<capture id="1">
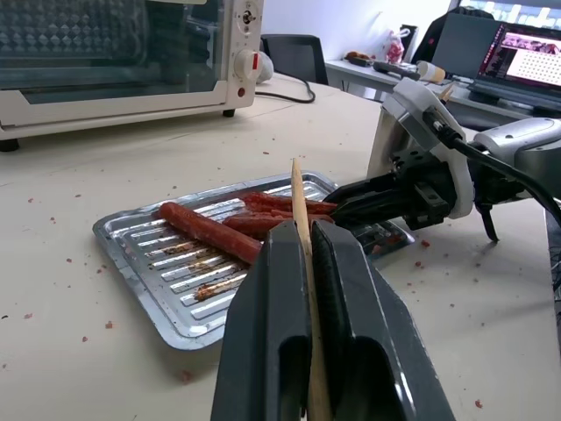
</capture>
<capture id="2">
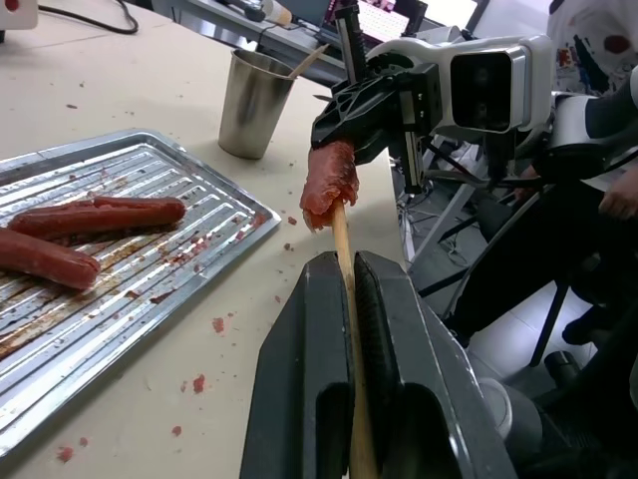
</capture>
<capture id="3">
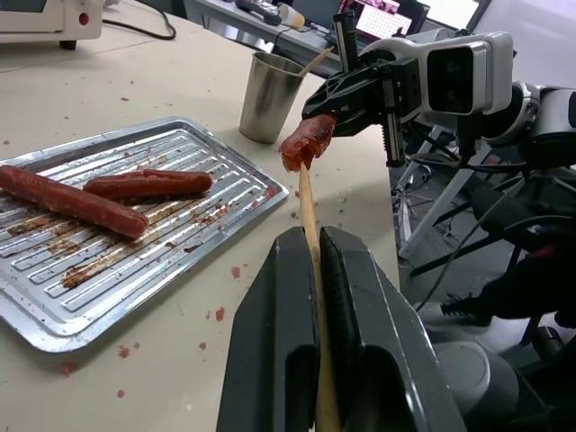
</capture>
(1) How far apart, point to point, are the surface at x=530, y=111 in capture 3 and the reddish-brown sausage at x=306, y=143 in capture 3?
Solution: 11.5 in
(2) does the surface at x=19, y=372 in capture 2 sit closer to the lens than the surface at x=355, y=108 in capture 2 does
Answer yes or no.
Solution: yes
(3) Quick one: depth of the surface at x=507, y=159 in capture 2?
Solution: 9.0 in
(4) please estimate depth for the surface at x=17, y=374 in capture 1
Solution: 5.9 in
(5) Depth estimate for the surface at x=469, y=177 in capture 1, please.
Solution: 10.1 in
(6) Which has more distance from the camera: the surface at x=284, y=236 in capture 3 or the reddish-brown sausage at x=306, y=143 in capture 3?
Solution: the reddish-brown sausage at x=306, y=143 in capture 3
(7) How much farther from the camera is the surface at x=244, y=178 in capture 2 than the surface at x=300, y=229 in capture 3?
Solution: 10.0 in
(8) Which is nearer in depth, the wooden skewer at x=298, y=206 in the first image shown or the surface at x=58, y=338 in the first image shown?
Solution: the wooden skewer at x=298, y=206 in the first image shown
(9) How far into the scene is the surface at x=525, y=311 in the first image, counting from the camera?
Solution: 9.4 in
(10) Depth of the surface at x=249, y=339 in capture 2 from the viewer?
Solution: 8.4 in
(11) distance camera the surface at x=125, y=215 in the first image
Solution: 10.1 in
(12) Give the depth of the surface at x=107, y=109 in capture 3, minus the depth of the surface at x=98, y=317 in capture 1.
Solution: 6.6 in
